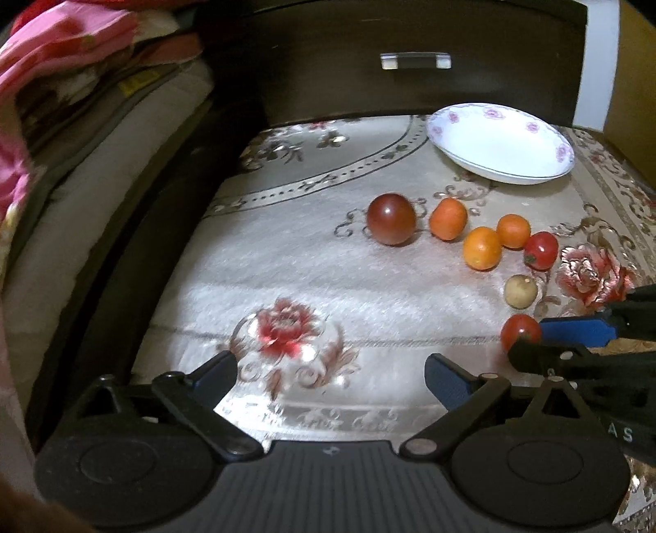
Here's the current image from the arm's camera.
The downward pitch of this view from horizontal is 49°.
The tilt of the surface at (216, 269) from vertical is 90°.
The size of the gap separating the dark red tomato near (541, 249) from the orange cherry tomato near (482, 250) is 22 millimetres.
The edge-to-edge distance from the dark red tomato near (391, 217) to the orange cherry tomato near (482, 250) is 40 millimetres.
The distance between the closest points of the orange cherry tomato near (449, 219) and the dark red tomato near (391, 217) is 13 millimetres.
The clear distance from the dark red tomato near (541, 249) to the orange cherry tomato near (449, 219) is 52 millimetres.
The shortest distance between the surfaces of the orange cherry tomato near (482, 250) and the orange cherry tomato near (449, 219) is 12 millimetres.
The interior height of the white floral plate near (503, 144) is 30 millimetres.
